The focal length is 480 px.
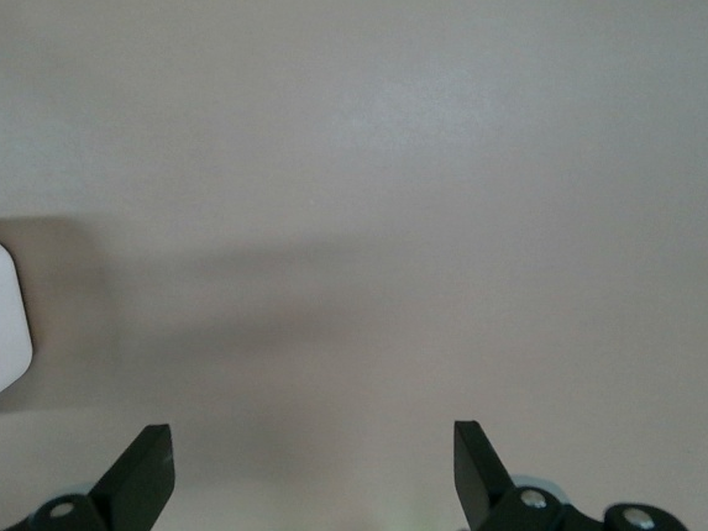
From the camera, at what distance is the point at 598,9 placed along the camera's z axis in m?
0.545

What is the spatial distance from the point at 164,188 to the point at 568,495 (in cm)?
68.0

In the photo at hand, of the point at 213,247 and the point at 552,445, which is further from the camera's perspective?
the point at 552,445

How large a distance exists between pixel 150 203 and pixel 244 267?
5.53 inches

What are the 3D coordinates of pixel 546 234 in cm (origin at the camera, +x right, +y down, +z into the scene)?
(24.0, -3.9, 59.7)

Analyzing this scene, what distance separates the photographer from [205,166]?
0.579 m

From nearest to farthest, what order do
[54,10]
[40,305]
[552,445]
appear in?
[54,10]
[40,305]
[552,445]

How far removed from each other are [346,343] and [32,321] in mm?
412

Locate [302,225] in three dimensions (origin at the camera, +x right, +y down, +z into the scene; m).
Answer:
(-0.065, -0.050, 0.594)

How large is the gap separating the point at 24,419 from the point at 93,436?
0.097m

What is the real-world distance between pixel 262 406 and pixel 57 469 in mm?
307

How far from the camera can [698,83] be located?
562 millimetres

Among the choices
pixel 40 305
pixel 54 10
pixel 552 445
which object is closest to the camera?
pixel 54 10

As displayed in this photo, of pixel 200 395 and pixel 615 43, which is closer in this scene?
pixel 615 43

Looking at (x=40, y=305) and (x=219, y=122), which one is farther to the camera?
(x=40, y=305)

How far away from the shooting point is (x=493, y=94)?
56.4cm

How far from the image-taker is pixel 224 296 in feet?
2.006

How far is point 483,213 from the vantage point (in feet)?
1.942

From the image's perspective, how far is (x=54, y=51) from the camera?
55.1cm

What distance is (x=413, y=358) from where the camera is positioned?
62.9 centimetres

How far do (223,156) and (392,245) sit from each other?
23.5cm

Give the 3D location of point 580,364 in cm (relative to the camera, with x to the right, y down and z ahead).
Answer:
(29.6, 13.0, 63.1)

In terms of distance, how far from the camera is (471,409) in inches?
25.33
